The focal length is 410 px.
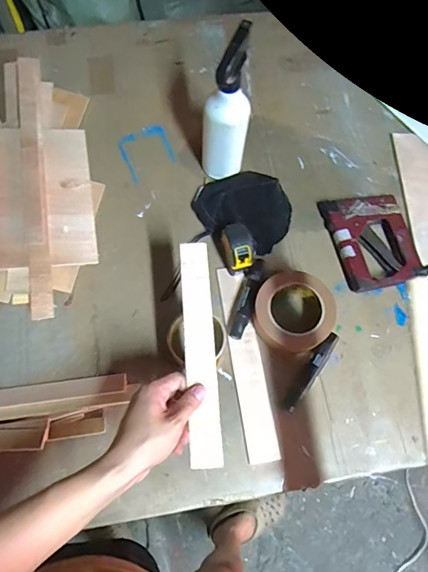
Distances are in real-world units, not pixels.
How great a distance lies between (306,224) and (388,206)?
142 mm

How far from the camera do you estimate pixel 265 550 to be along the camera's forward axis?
1204mm

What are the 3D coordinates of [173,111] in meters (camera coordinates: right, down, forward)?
(-0.078, -0.338, 0.797)

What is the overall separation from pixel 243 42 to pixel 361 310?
1.369ft

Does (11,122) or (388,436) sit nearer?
(388,436)

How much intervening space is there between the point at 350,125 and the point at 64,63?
1.849 ft

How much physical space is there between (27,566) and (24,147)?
57.3 cm

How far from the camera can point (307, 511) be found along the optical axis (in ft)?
4.026

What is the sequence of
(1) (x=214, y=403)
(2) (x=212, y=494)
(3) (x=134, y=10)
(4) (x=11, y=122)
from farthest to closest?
(3) (x=134, y=10)
(4) (x=11, y=122)
(2) (x=212, y=494)
(1) (x=214, y=403)

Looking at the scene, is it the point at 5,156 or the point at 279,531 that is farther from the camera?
the point at 279,531

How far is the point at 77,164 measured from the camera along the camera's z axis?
67.9 cm

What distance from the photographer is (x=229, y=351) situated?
613 mm

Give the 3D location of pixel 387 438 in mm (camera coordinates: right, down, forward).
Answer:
(243, 214, 574)

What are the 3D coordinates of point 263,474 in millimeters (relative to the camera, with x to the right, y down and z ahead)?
(68, 257, 557)

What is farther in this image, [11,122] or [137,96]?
[137,96]

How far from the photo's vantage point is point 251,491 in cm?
55.3

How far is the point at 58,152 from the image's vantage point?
2.224 ft

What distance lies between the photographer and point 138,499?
1.775ft

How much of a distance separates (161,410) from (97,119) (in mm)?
560

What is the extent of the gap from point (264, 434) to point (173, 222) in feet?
1.192

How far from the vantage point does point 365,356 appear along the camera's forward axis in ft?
2.037

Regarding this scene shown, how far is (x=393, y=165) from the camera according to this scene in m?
0.747

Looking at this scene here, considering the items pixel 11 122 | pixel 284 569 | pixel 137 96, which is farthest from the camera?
pixel 284 569
